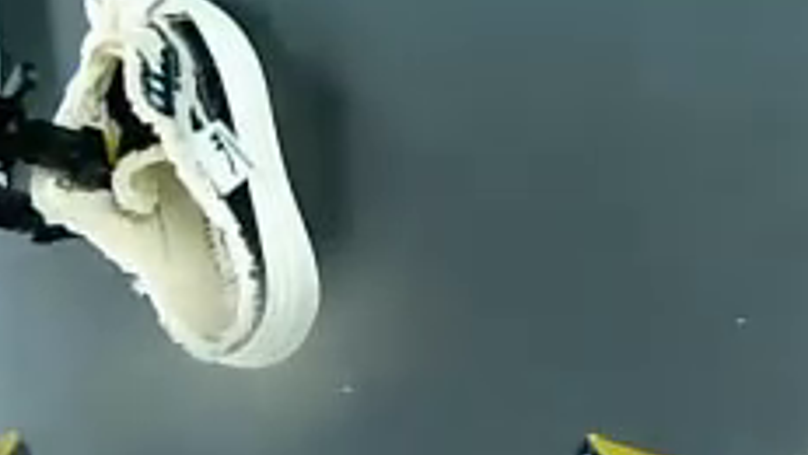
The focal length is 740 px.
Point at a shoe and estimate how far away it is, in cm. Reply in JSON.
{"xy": [204, 208], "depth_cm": 36.1}
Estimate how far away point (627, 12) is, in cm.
31.9
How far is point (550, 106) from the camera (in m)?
0.33
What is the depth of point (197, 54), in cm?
38.6
